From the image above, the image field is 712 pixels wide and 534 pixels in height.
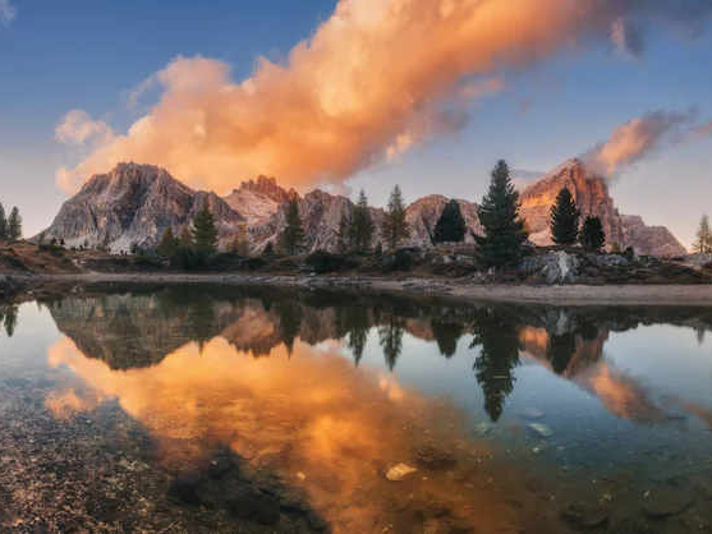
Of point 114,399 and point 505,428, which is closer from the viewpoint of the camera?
point 505,428

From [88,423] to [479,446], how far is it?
12.5 m

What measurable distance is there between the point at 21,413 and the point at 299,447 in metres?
10.3

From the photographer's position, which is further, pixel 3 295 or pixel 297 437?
pixel 3 295

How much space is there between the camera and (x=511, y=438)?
43.2ft

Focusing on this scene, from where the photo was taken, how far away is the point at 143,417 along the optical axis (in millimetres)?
14789

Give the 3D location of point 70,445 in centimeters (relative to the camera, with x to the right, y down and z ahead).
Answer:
(-820, 514, 1237)

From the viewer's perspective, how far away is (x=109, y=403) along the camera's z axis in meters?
16.2

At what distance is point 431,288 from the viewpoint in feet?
241

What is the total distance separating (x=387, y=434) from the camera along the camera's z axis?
13260 millimetres

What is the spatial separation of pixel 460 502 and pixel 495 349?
1882 cm

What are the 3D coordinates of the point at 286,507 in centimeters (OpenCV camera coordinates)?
(-151, 527, 938)

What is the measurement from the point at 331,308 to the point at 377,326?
14.2 meters

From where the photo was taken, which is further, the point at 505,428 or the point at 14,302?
the point at 14,302

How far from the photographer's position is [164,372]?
67.9 ft

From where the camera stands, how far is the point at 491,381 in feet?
65.0

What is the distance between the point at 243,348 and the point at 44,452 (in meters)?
15.2

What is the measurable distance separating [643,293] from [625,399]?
4771cm

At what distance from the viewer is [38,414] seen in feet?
48.7

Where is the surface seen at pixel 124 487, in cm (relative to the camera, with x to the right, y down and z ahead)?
(-544, 519, 1011)

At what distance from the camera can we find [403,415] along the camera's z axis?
15.1 meters

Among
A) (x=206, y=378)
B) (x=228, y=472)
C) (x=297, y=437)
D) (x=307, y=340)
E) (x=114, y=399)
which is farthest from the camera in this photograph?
(x=307, y=340)

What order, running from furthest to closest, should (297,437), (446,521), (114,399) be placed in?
(114,399), (297,437), (446,521)
